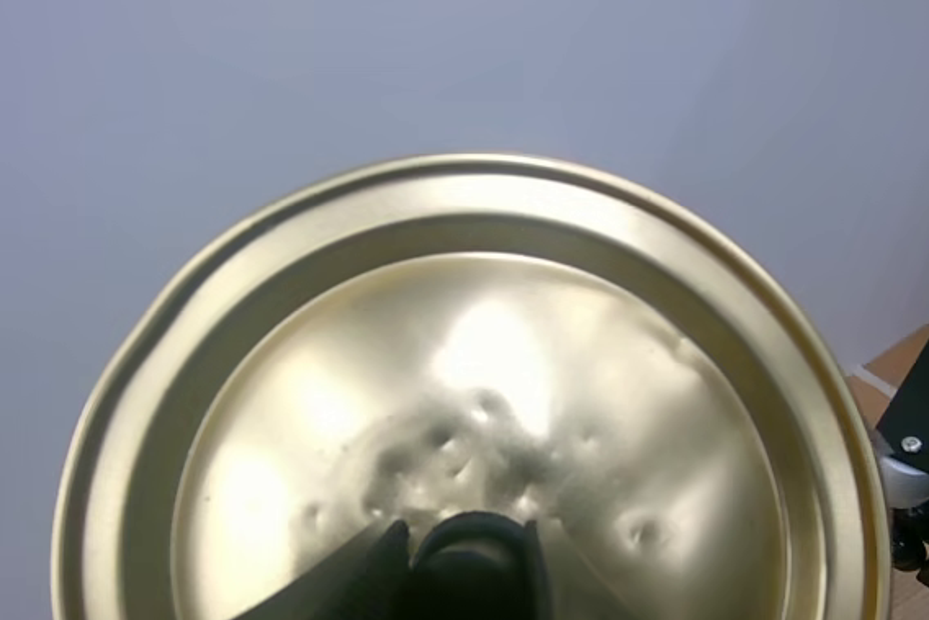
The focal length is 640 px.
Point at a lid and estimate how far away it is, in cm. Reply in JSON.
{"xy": [427, 339], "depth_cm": 15.0}
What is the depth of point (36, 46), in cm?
23.9
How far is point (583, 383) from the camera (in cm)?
14.9
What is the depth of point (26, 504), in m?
0.328
